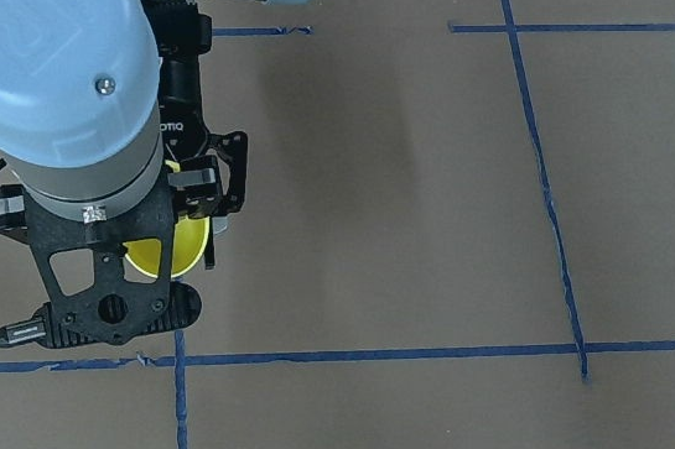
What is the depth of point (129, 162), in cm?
36.8
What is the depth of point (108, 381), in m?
0.82
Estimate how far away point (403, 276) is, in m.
0.88
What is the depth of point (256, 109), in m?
0.96
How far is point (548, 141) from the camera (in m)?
0.96
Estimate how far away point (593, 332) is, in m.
0.87
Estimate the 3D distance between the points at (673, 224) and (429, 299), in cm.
28.7
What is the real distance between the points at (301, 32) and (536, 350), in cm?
44.9
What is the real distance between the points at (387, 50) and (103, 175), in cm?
71.9
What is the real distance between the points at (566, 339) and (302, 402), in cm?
27.8
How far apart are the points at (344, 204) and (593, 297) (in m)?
0.27
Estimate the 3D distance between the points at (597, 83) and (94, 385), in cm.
66.9
